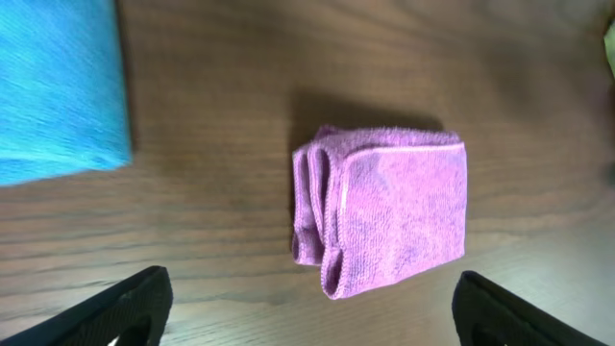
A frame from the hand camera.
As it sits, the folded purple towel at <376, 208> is 0.050 meters tall.
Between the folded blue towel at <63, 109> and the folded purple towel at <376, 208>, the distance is 0.189 meters.
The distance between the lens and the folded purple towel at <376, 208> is 0.214 meters.
